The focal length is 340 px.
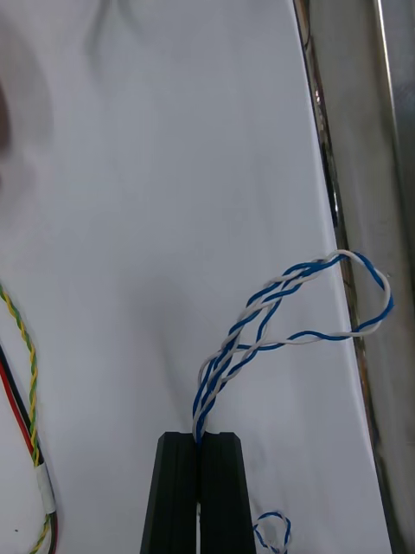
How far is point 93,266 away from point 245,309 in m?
0.062

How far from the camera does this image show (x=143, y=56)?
0.395 feet

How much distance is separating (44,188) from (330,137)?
10.8 centimetres

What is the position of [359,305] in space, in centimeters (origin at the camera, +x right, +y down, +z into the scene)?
(6.1, 1.1, 13.0)

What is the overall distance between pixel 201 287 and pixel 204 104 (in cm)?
6.7

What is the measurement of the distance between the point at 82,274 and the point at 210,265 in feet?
0.168

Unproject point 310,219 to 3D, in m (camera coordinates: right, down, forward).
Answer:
(0.041, -0.021, 0.127)

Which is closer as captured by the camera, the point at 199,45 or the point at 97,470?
the point at 199,45

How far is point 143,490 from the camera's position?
152 mm

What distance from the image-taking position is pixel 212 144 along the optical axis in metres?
0.124

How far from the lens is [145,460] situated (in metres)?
0.149

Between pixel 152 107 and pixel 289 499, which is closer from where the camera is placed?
pixel 152 107

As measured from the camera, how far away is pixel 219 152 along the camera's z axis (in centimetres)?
12.5

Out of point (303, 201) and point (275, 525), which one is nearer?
point (303, 201)

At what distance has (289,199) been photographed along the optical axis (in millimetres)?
126

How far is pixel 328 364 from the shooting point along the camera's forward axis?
5.40 inches

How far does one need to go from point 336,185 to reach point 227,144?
0.042 metres

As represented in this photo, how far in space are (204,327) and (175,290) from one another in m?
0.019

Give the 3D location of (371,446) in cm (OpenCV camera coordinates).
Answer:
(7.1, 7.1, 14.1)

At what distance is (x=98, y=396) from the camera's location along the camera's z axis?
0.476 ft

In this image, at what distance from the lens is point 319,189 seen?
125 millimetres
